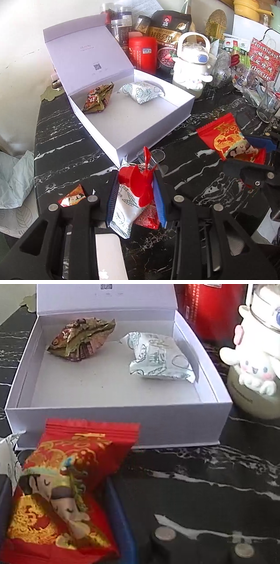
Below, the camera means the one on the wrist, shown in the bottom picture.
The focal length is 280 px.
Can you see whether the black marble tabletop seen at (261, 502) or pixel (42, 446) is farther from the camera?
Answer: the black marble tabletop seen at (261, 502)
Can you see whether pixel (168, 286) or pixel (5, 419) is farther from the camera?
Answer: pixel (168, 286)
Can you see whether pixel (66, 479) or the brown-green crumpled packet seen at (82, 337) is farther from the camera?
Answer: the brown-green crumpled packet seen at (82, 337)
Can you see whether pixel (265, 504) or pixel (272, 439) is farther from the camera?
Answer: pixel (272, 439)
